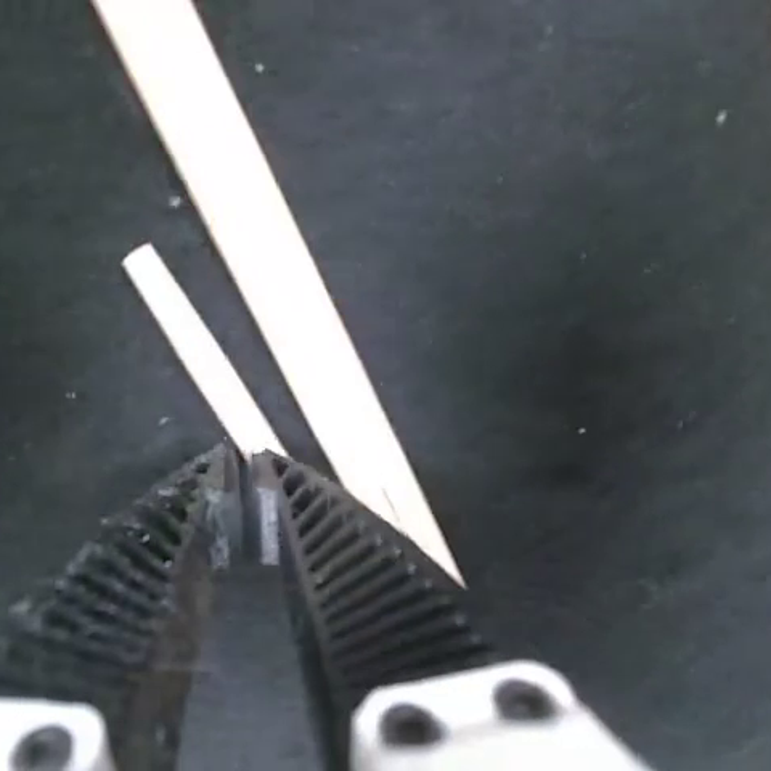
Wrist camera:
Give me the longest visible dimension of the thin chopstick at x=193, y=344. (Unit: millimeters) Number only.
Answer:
44
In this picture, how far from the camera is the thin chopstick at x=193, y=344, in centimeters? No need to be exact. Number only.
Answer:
13
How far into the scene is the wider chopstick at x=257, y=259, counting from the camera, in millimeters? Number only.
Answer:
124
